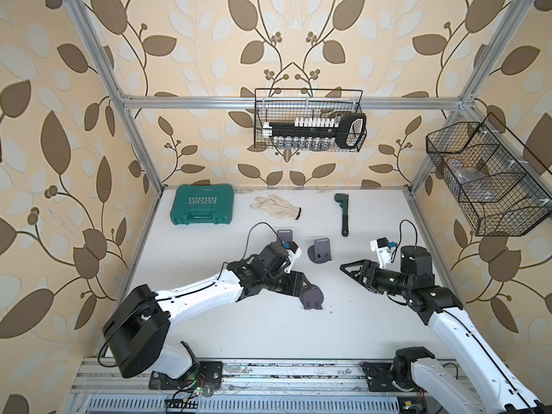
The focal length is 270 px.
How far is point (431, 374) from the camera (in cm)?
59.2
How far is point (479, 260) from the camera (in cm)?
88.3
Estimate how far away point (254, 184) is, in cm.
125.1
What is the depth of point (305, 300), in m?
0.889
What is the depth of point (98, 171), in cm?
85.1
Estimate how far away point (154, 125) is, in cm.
102.2
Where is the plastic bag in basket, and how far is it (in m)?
(475, 184), 0.710 m
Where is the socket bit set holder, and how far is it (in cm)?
(342, 130), 84.5 cm
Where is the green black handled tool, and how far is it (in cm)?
(343, 200), 116.5 cm
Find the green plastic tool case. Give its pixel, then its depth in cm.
(192, 203), 111.3 cm
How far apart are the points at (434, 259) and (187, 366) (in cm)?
92.9
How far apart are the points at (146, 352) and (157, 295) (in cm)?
8.9
